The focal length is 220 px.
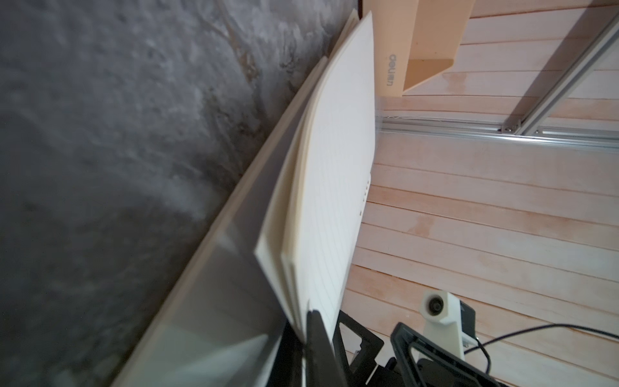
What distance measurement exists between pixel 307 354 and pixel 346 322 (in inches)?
8.42

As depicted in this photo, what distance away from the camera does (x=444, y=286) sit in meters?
0.540

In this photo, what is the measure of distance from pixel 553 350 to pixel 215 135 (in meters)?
0.751

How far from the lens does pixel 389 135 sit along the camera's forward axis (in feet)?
2.347

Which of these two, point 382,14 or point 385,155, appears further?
point 385,155

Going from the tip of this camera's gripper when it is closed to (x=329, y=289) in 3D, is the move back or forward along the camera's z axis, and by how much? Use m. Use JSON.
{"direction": "forward", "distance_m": 0.039}

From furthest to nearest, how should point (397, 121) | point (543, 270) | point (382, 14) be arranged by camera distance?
point (397, 121) > point (543, 270) > point (382, 14)

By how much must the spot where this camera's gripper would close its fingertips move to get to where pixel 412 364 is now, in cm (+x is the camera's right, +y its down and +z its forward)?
(7.8, 6.1, 6.0)

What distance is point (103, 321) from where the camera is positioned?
0.045m

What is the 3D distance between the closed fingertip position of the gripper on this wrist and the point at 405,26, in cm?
21.4

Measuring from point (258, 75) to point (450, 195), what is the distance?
0.684 metres

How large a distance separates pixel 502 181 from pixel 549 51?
282 millimetres

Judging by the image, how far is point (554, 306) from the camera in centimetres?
48.0

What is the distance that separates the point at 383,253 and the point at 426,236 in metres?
0.120

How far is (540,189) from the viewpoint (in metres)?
0.561

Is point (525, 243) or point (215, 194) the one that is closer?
point (215, 194)

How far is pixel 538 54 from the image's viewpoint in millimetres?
448

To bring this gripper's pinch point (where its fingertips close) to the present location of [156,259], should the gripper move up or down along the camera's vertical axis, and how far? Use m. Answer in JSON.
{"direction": "up", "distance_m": 0.036}

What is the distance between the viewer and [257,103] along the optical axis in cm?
8.1

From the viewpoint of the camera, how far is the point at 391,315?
0.546 metres

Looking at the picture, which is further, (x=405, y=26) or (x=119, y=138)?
(x=405, y=26)

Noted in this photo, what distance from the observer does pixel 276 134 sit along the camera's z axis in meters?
0.090

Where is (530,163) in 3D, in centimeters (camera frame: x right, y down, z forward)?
(61.6, -8.7, 58.6)

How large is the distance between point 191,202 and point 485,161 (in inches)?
30.97

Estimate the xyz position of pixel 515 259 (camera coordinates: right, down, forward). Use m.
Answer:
(0.516, 0.140, 0.526)

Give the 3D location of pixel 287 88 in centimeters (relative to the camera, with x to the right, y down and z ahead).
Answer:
(-0.7, -4.6, 9.8)

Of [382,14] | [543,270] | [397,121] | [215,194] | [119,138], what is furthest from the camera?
[397,121]
